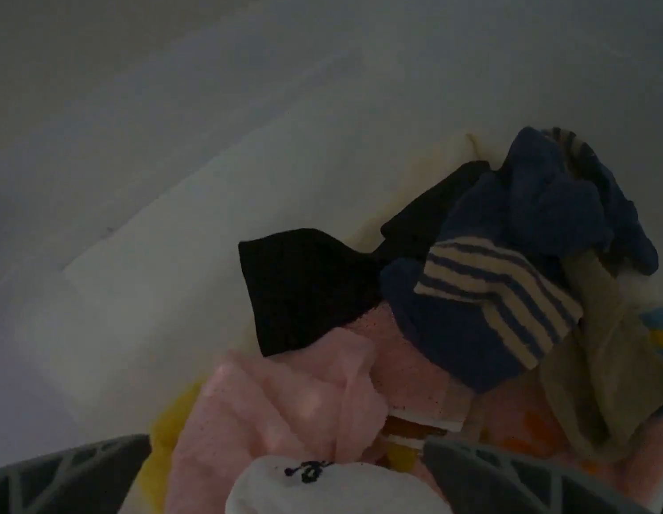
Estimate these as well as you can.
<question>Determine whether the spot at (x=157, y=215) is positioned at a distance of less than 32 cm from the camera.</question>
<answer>No</answer>
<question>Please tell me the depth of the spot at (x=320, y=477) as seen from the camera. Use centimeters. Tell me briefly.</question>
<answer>The spot at (x=320, y=477) appears at a camera distance of 16.1 cm.</answer>
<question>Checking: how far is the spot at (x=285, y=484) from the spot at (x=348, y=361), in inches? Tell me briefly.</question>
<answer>From the spot at (x=285, y=484) to the spot at (x=348, y=361) it is 3.3 in.</answer>
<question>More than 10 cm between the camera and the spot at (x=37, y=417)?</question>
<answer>Yes</answer>
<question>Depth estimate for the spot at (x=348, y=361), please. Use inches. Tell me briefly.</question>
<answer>The spot at (x=348, y=361) sits 9.1 in from the camera.</answer>
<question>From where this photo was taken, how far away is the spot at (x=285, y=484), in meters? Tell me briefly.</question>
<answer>Measured from the camera, the spot at (x=285, y=484) is 0.161 m away.</answer>
